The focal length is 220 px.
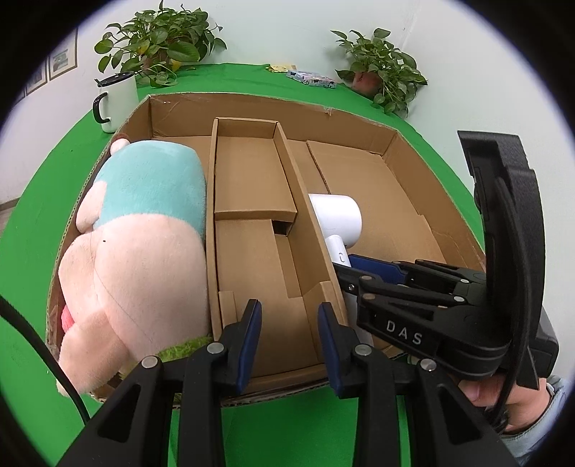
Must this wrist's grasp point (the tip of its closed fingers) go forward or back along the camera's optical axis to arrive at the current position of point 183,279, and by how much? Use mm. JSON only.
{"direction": "back", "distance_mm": 28}

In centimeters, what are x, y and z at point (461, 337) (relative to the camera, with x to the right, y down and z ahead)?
(6.9, 3.5, 6.4)

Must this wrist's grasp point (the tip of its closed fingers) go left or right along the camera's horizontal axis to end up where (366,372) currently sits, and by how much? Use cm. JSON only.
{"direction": "right", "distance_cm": 2.7}

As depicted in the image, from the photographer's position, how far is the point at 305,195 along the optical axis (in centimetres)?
18.4

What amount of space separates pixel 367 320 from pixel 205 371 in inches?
3.24

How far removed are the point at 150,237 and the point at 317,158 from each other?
0.981ft

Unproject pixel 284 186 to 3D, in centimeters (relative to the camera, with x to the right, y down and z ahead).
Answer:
(-0.6, -6.1, 20.6)

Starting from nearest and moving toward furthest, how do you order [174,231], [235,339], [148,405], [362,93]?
[148,405]
[235,339]
[174,231]
[362,93]

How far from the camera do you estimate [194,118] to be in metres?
0.276

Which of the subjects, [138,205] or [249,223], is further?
[249,223]

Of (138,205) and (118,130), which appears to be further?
(118,130)

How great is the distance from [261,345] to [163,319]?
0.066 metres

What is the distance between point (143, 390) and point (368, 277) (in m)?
0.126

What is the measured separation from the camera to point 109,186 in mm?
97

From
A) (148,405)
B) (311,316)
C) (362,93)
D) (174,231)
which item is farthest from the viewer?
(362,93)

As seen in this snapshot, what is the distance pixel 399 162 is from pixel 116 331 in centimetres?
45.8

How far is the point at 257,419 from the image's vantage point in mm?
136

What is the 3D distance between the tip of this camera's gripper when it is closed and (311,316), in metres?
0.024

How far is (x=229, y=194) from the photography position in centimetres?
18.2

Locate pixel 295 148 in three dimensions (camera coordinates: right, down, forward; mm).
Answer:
(9, -168, 339)

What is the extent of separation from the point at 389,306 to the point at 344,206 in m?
0.122

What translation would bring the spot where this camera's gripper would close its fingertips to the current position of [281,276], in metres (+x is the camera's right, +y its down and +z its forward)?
(-0.006, -0.015, 0.033)

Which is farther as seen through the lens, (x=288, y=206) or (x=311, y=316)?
(x=288, y=206)

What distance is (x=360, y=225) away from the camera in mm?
200

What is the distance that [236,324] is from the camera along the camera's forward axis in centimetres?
9.5

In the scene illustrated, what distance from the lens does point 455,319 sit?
0.249 feet

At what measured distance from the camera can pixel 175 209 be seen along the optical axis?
115 mm
